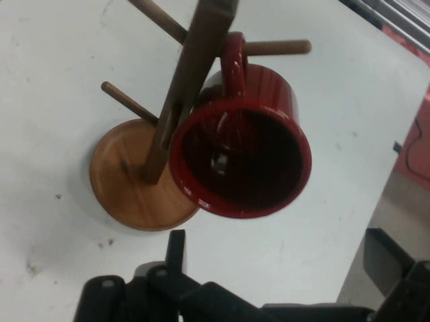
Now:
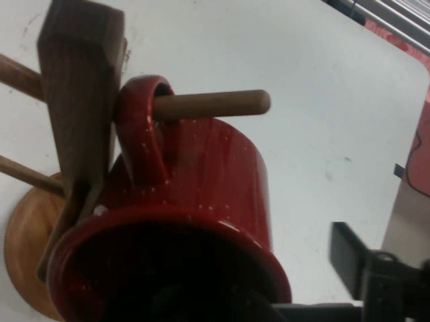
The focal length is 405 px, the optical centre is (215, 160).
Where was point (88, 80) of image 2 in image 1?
[216, 28]
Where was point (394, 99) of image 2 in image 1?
[399, 90]
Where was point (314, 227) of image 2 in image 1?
[323, 184]
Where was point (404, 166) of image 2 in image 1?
[402, 145]
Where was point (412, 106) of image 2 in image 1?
[414, 97]
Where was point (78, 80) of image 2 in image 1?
[210, 28]
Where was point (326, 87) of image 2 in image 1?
[342, 76]
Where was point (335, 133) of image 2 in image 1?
[346, 114]
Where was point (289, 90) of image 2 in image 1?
[311, 75]
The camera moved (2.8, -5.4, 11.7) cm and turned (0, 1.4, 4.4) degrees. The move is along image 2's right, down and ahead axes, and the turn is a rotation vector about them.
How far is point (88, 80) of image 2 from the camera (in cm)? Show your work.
Same point in image 1: (216, 28)
Lens distortion: small
With the camera's turn undone = (216, 28) rotated by (0, -1.4, -4.4) degrees = (196, 29)
Disparity in x = 196 − 88 = 108 px
Pixels from centre = 196 − 215 = -19 px
Depth = (focal length × move right − pixels from centre × move ahead) ÷ disparity = (405 × 2.8 − (-19) × 11.7) ÷ 108 = (1134 − (-222.3)) ÷ 108 = 1356.3 ÷ 108 = 12.6 cm
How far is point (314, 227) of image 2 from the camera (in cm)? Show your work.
Same point in image 1: (323, 184)
Lens distortion: small
With the camera's turn undone = (323, 184) rotated by (0, -1.4, -4.4) degrees = (314, 176)
Disparity in y = 176 − 227 = -51 px
Pixels from centre = 176 − 160 = 16 px
Depth = (focal length × move down − pixels from centre × move ahead) ÷ disparity = (405 × (-5.4) − 16 × 11.7) ÷ (-51) = (-2187 − 187.2) ÷ (-51) = -2374.2 ÷ (-51) = 46.6 cm
